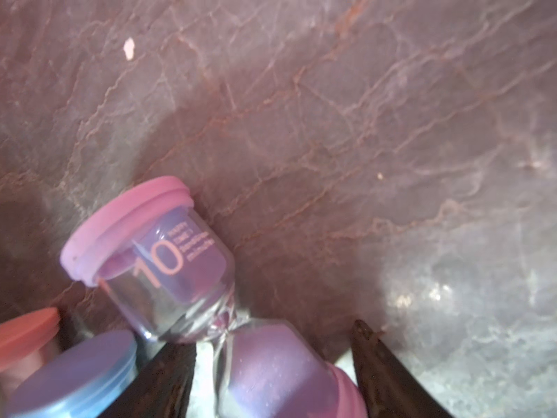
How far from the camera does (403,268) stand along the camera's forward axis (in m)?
0.09

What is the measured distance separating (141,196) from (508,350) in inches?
5.59

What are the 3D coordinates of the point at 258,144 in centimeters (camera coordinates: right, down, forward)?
(-0.8, -2.4, 9.2)

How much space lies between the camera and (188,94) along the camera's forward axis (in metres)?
0.09

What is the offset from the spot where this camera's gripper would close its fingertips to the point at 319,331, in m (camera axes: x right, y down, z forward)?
(0.020, -0.001, 0.005)

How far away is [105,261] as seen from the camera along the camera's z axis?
0.246ft

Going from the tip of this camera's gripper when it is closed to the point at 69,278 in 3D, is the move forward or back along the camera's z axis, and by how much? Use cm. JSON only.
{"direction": "forward", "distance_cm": 2.4}

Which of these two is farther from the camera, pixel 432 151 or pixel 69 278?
pixel 69 278

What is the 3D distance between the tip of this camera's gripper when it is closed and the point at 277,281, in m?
0.02

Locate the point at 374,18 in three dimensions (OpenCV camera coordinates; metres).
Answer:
(0.032, -0.060, 0.079)

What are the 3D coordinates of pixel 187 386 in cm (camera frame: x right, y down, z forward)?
(-3.5, 6.2, 8.8)

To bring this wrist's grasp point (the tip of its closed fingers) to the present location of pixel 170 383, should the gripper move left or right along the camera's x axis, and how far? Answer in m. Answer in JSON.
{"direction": "left", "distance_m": 0.031}

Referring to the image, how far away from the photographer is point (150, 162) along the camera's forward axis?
0.333ft

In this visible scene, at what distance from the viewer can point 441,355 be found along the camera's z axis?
0.310ft

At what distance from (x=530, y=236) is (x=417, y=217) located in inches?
1.40

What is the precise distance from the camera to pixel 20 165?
114 mm

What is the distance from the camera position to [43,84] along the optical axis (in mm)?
104

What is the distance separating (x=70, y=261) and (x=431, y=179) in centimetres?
12.6

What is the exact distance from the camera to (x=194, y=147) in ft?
0.32

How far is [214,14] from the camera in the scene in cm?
8.7

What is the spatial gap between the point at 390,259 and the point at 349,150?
0.137 ft

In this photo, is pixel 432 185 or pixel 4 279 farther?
pixel 4 279

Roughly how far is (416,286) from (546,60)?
3.06 inches

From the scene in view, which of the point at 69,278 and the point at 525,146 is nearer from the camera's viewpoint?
the point at 525,146

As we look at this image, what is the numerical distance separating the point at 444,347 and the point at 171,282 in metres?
0.10
